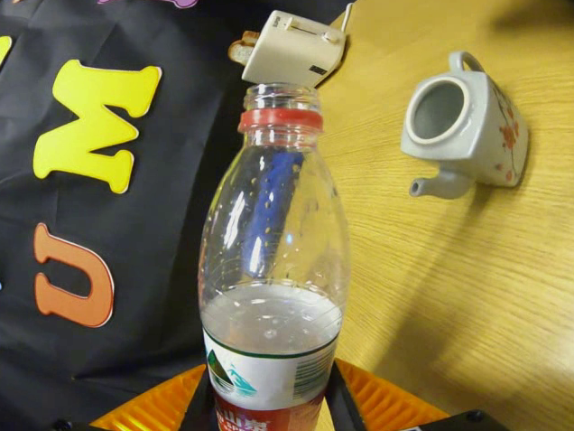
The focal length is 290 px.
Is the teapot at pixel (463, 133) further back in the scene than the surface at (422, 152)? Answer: No.
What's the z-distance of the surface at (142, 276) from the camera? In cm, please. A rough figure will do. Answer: Somewhere near 63 cm.
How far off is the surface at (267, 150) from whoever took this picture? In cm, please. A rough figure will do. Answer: The camera is 10 cm from the surface at (267, 150).
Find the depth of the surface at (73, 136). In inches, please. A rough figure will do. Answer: Close to 22 in.
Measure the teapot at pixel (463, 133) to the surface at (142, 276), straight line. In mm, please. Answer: roughly 709 mm
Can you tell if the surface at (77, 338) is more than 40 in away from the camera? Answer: No.
